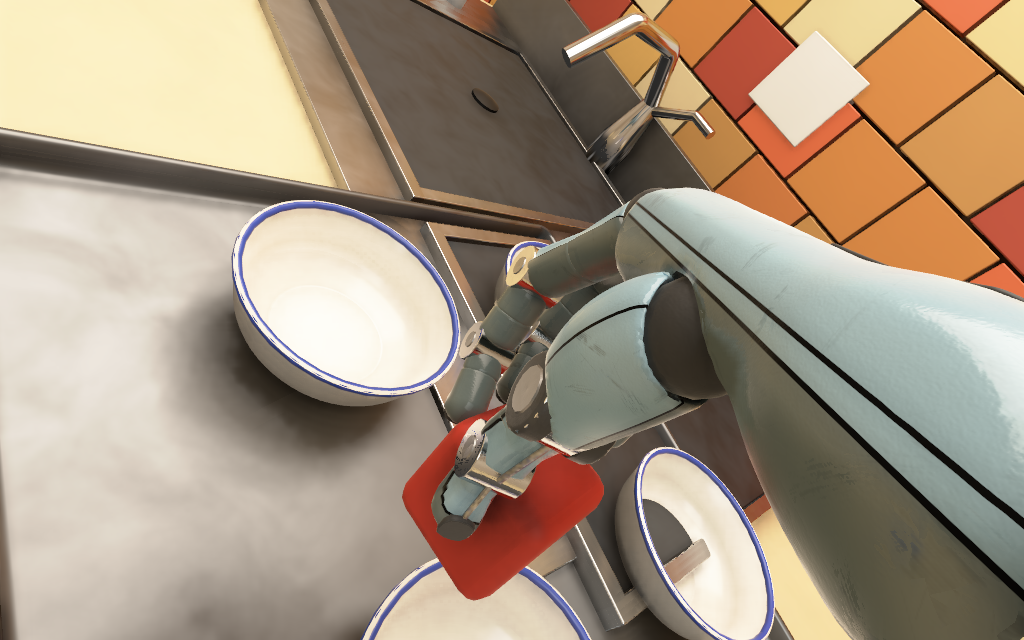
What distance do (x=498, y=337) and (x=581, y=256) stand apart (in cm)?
4.8

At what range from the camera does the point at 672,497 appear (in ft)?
1.623

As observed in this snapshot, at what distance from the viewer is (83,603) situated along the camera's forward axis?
227mm

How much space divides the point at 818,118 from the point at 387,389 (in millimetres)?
803

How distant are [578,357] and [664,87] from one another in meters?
0.819

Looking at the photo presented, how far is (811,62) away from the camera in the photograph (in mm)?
830

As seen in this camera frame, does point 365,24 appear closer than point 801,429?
No

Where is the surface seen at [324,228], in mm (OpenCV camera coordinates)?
(-131, -64, 389)

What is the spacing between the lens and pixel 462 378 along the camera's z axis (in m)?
0.200

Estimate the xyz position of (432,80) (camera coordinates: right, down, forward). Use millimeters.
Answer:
(-102, -307, 717)

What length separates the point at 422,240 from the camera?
509mm

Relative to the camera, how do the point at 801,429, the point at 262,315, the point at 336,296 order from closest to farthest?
the point at 801,429, the point at 262,315, the point at 336,296

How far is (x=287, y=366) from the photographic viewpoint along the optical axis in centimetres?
29.9

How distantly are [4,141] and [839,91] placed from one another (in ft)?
3.052

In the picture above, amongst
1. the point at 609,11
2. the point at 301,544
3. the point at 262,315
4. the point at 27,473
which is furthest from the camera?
the point at 609,11

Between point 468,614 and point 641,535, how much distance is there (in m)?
0.139

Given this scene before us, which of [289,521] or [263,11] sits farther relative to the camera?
[263,11]

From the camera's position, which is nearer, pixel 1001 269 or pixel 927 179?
pixel 1001 269

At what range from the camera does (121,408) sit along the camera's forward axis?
27.8cm

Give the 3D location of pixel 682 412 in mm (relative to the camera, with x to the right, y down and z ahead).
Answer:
(35, 19, 114)

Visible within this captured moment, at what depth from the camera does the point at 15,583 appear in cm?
21.8

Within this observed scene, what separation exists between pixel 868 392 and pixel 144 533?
11.63 inches

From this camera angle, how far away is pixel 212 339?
33.0 cm
